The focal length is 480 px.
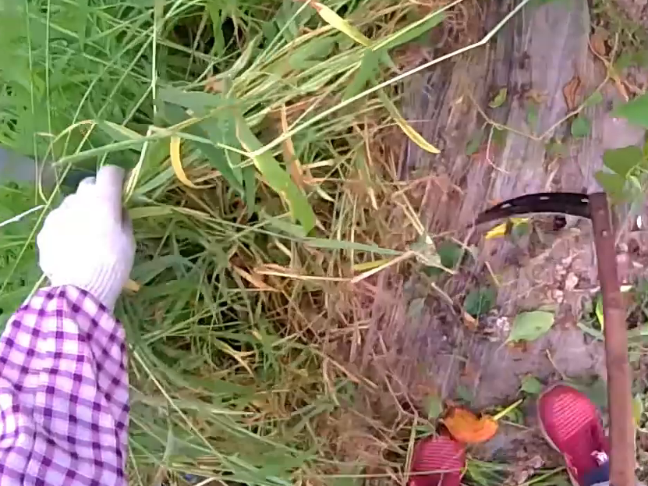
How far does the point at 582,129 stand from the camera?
66.8cm

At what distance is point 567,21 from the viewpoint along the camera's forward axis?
0.655m

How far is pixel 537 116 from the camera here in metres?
0.682

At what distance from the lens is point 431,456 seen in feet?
2.506

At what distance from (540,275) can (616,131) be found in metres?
0.275

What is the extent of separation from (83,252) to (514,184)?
0.622 metres

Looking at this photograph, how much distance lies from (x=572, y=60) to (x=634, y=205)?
0.268 meters

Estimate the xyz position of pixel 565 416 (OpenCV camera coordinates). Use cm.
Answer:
(35.2, 26.8, 62.4)

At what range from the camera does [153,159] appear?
0.396m

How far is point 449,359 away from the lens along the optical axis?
2.500 feet

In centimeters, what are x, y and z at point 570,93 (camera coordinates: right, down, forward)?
(38.7, -24.8, 67.6)

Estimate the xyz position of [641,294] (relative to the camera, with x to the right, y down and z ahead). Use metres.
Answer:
(0.517, 0.088, 0.664)

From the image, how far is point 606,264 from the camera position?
0.450 m

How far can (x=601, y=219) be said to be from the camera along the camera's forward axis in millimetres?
484

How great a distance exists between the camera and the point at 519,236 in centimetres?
71.4
